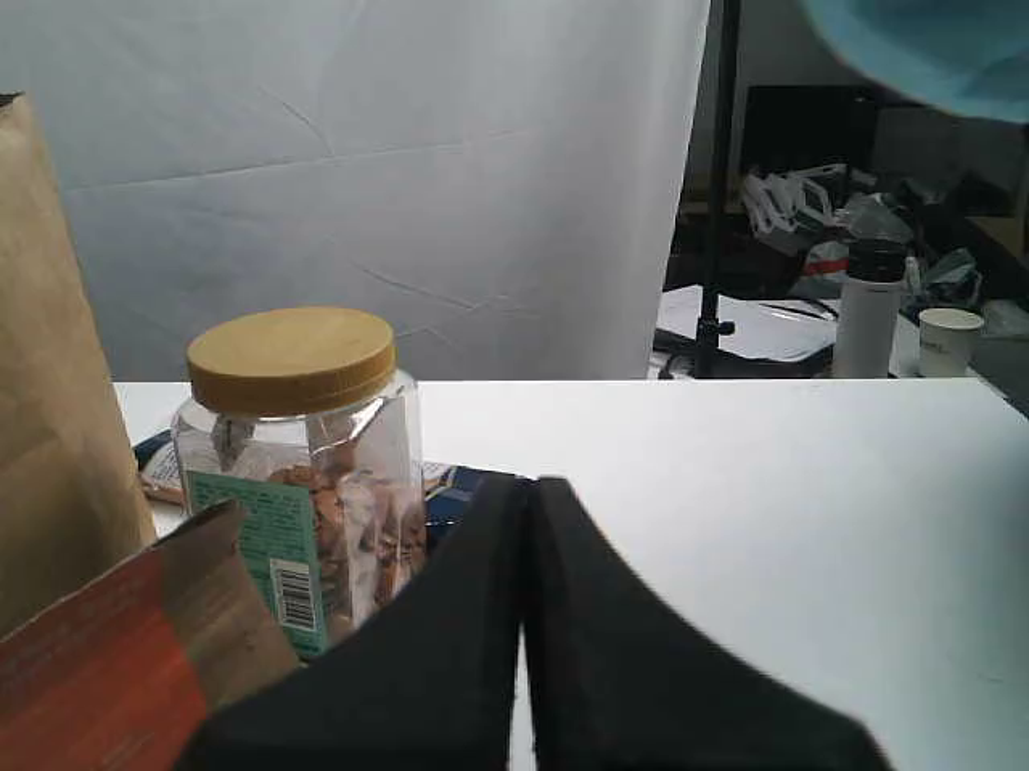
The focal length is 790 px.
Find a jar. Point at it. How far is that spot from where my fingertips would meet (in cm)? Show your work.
Where the fingertips would meet: pixel (523, 575), depth ≈ 12.0 cm
Jar: pixel (298, 424), depth ≈ 35.2 cm
Ahead = object depth - fingertip depth = 35.2 - 12.0 = 23.2 cm
Right of the fingertips ≈ -9.7 cm
Down from the fingertips ≈ -0.2 cm
Distance = √(ahead² + right² + down²) = √(23.2² + (-9.7)² + (-0.2)²) = 25.1 cm
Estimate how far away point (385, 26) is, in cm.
93.1
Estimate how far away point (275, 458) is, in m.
0.355
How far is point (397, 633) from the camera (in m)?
0.072
